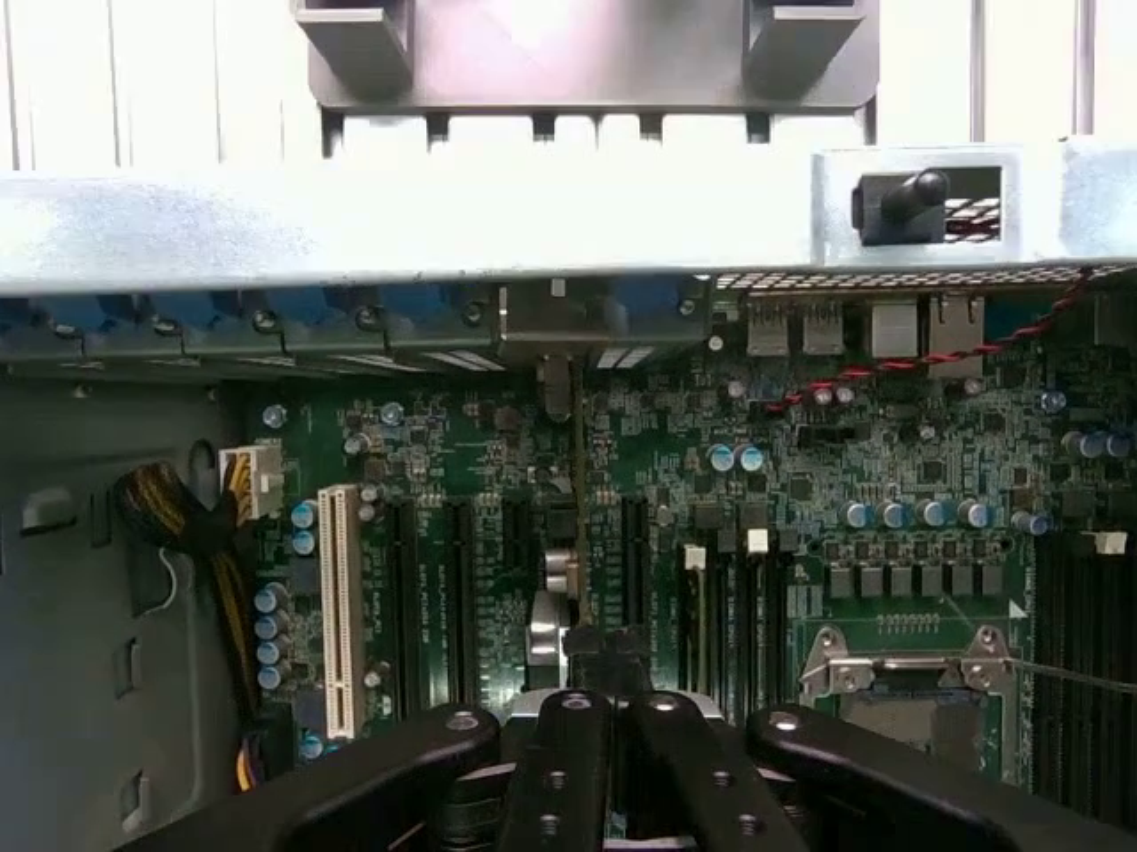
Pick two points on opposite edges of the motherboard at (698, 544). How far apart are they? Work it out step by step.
True size ≈ 27.3 cm
Opposite edges: (257, 530), (1035, 555)
Size in the image = √((1035 - 257)² + (555 - 530)²) = 778 px
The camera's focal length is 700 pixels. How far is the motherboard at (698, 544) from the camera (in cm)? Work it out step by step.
Distance from the camera = focal length · true size / size in the image = 700 · 27.3 / 778 = 24.6 cm
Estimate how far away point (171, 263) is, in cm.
9.4
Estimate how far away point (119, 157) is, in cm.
26.1
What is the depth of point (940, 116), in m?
0.256
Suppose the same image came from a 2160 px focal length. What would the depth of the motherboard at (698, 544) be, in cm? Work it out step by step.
Distance from the camera = focal length · true size / size in the image = 2160 · 27.3 / 778 = 75.8 cm
